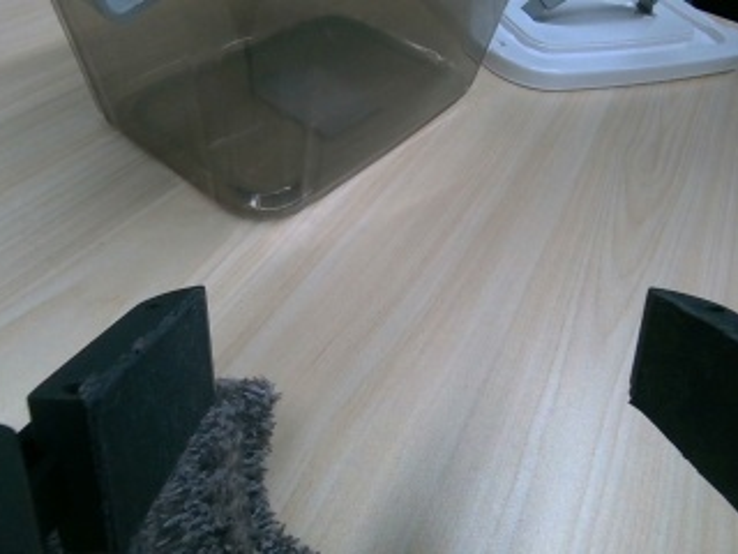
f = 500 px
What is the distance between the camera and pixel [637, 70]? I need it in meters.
Somewhere near 0.34 meters.

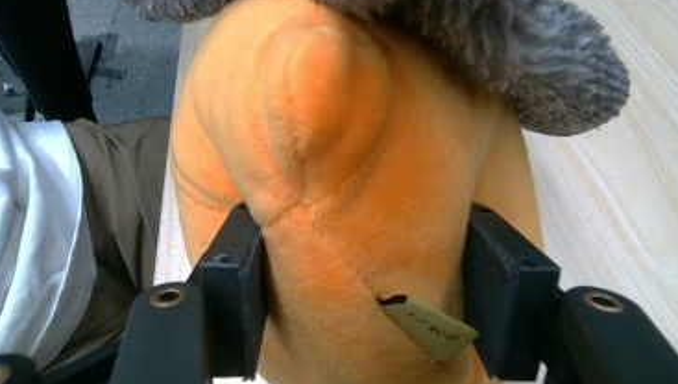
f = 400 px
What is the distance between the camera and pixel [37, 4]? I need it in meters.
Somewhere near 0.37 meters.

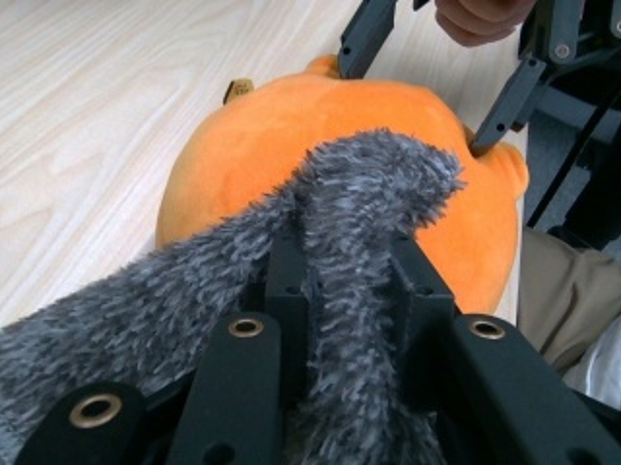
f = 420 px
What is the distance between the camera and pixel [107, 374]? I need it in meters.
Somewhere near 0.08 meters.

